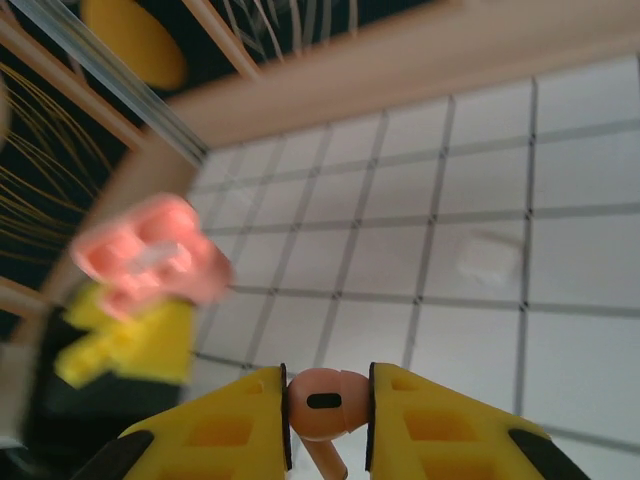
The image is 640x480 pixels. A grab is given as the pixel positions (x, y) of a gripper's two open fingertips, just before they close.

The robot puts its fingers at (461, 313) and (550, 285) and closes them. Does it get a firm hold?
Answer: No

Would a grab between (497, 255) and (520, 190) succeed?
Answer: No

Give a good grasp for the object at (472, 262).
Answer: [[449, 274], [530, 247]]

